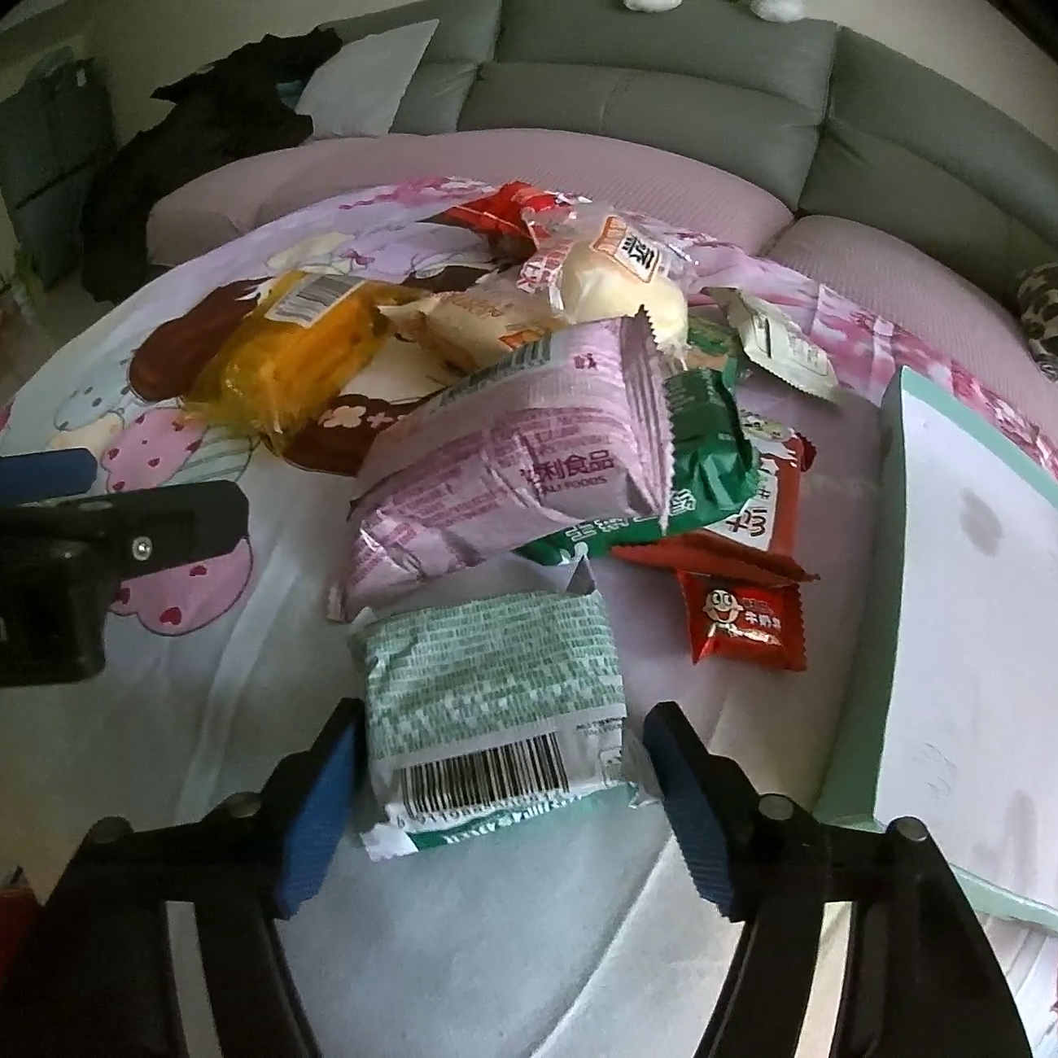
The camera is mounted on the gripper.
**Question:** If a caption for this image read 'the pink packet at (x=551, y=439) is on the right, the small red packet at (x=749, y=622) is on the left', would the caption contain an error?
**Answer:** yes

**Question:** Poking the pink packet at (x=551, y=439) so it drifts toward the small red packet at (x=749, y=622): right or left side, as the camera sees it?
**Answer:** left

